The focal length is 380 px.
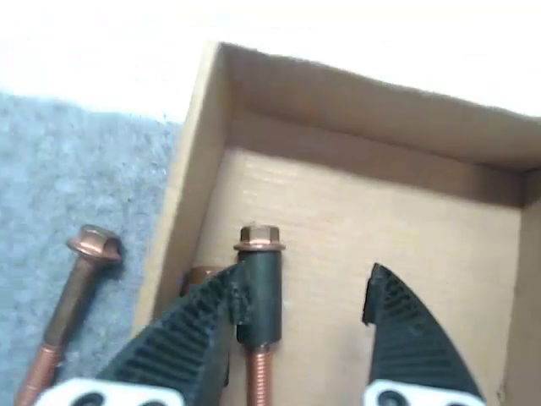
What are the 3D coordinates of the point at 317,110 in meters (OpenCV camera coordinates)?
(0.015, -0.038, 0.156)

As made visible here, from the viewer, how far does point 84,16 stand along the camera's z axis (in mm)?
175

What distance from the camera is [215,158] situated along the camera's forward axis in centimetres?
15.7

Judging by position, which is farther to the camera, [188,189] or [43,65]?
[43,65]

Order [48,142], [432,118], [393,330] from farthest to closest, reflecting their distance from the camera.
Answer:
[48,142]
[432,118]
[393,330]

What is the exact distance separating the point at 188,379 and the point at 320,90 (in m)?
0.10

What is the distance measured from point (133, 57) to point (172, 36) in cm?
2.0

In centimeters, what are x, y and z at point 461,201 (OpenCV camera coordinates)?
(8.5, -0.1, 18.0)

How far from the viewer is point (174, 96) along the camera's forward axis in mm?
175

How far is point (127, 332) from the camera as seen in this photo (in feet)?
0.53

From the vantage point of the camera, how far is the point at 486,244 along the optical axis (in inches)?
7.02

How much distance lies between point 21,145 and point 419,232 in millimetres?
181

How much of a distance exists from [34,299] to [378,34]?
7.71 inches

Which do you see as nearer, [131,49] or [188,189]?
[188,189]

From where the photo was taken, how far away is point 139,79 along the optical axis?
0.571 feet

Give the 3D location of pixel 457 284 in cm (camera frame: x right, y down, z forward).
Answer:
(8.1, 3.7, 17.5)

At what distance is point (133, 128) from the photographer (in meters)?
0.17

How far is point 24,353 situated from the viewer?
15.6cm

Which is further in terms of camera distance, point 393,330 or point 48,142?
point 48,142

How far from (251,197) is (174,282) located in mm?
55

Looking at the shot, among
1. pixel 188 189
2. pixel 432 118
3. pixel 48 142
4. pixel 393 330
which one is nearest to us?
pixel 393 330

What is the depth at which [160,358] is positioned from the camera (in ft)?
0.28

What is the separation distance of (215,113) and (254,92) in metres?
0.02
